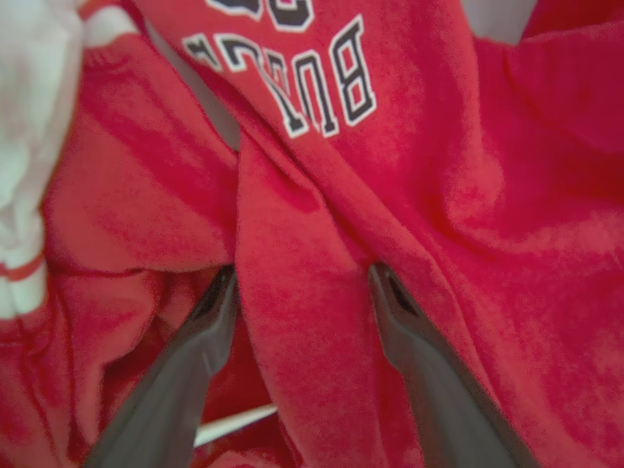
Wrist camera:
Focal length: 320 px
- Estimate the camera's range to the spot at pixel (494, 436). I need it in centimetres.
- 5.3 cm
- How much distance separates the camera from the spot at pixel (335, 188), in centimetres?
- 10.1 cm
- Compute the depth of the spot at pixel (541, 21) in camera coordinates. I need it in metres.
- 0.132 m
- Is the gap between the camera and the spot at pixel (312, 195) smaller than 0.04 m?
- No
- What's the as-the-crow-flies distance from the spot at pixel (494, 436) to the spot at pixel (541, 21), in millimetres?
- 159 mm
